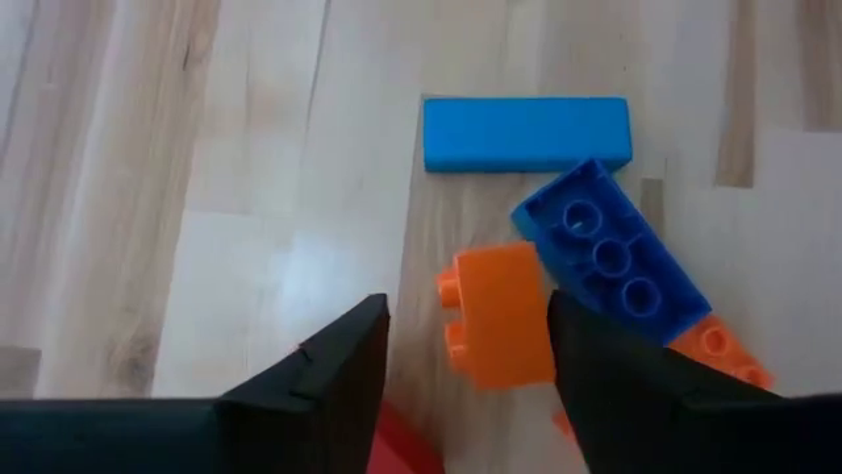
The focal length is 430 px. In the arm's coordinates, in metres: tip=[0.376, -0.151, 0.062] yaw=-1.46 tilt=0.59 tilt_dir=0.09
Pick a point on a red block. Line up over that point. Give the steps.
Red block: pixel (400, 448)
Where the gripper would land: (464, 315)
Error right in the image ≈ -0.017 m
Error up in the image ≈ -0.038 m
Image right, in the arm's axes = (cos(yaw), sin(yaw)) = (cos(-1.46), sin(-1.46)) = (0.111, -0.994)
Image up, in the arm's axes = (-sin(yaw), cos(yaw)) = (0.994, 0.111)
Move = error right × image right + error up × image up = -0.017 × (0.111, -0.994) + (-0.038) × (0.994, 0.111) = (-0.040, 0.013) m
Target = tip + move = (0.376, -0.151) + (-0.040, 0.013) = (0.336, -0.138) m
Distance to move = √((-0.040)² + 0.013²) = 0.042 m
Lined up before moving (within 0.02 m)? 0.042 ≥ 0.02, so no
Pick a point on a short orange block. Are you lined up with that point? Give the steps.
Short orange block: pixel (497, 315)
Where the gripper would land: (464, 315)
Error right in the image ≈ 0.006 m
Error up in the image ≈ -0.001 m
Image right, in the arm's axes = (cos(yaw), sin(yaw)) = (cos(-1.46), sin(-1.46)) = (0.111, -0.994)
Image up, in the arm's axes = (-sin(yaw), cos(yaw)) = (0.994, 0.111)
Move = error right × image right + error up × image up = 0.006 × (0.111, -0.994) + (-0.001) × (0.994, 0.111) = (0.000, -0.006) m
Target = tip + move = (0.376, -0.151) + (0.000, -0.006) = (0.376, -0.157) m
Distance to move = √(0.000² + (-0.006)²) = 0.006 m
Lined up (within 0.02 m)? 0.006 < 0.02, so yes
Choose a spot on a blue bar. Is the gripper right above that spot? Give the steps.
Blue bar: pixel (526, 132)
Where the gripper would land: (464, 315)
Error right in the image ≈ 0.027 m
Error up in the image ≈ 0.066 m
Image right, in the arm's axes = (cos(yaw), sin(yaw)) = (cos(-1.46), sin(-1.46)) = (0.111, -0.994)
Image up, in the arm's axes = (-sin(yaw), cos(yaw)) = (0.994, 0.111)
Move = error right × image right + error up × image up = 0.027 × (0.111, -0.994) + 0.066 × (0.994, 0.111) = (0.069, -0.020) m
Target = tip + move = (0.376, -0.151) + (0.069, -0.020) = (0.445, -0.171) m
Distance to move = √(0.069² + (-0.020)²) = 0.072 m
Lined up (within 0.02 m)? 0.072 ≥ 0.02, so no
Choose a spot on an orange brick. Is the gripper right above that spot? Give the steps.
Orange brick: pixel (717, 349)
Where the gripper would land: (464, 315)
Error right in the image ≈ 0.085 m
Error up in the image ≈ -0.010 m
Image right, in the arm's axes = (cos(yaw), sin(yaw)) = (cos(-1.46), sin(-1.46)) = (0.111, -0.994)
Image up, in the arm's axes = (-sin(yaw), cos(yaw)) = (0.994, 0.111)
Move = error right × image right + error up × image up = 0.085 × (0.111, -0.994) + (-0.010) × (0.994, 0.111) = (-0.001, -0.086) m
Target = tip + move = (0.376, -0.151) + (-0.001, -0.086) = (0.375, -0.237) m
Distance to move = √((-0.001)² + (-0.086)²) = 0.086 m
Lined up (within 0.02 m)? 0.086 ≥ 0.02, so no
